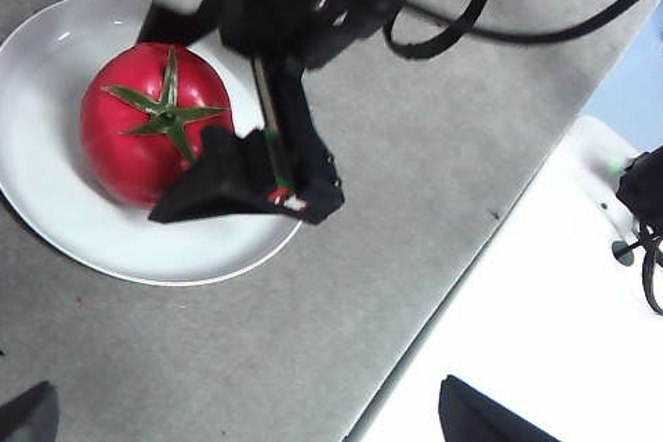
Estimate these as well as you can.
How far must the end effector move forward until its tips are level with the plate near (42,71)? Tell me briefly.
That'd be 25.4 centimeters.
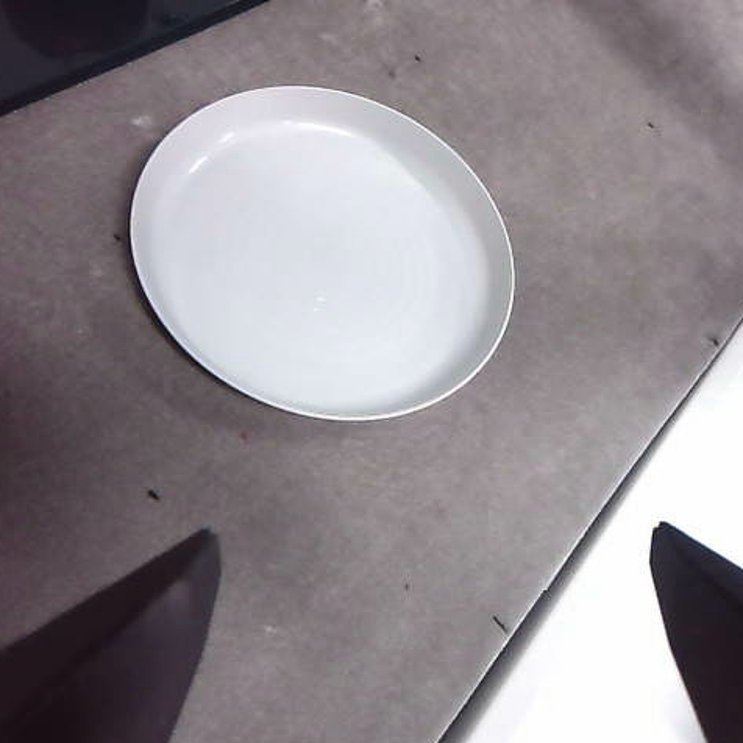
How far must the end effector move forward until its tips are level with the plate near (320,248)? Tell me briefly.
That'd be 25.2 centimeters.
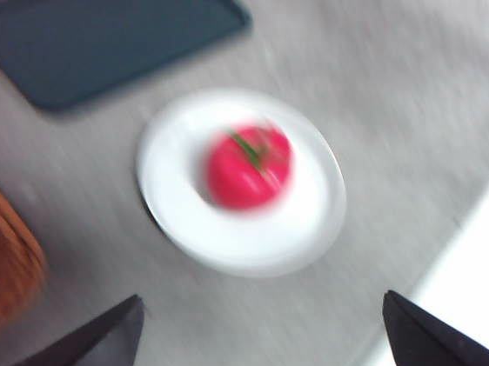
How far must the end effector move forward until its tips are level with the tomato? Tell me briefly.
That'd be 21.2 centimeters.
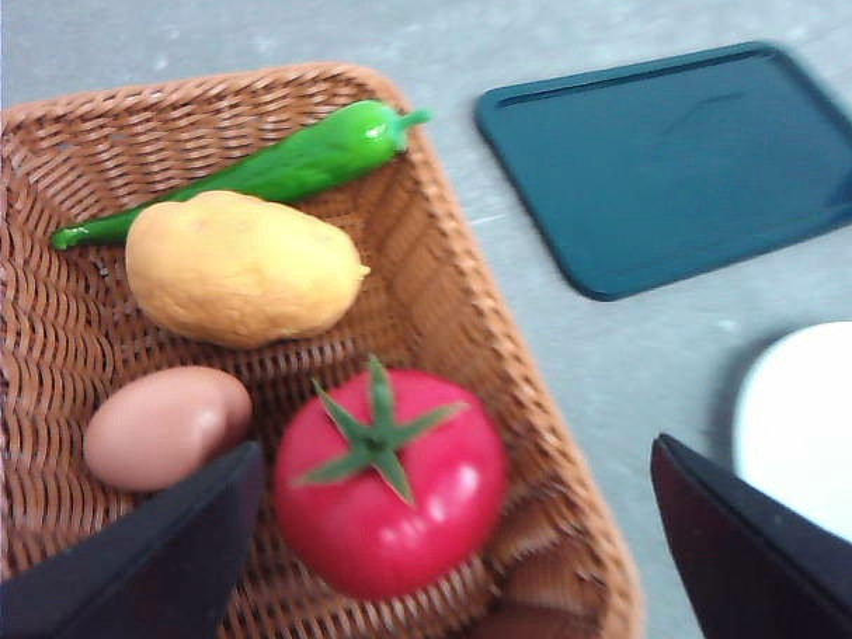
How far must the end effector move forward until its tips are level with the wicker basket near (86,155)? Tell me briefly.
That'd be 20.0 centimeters.
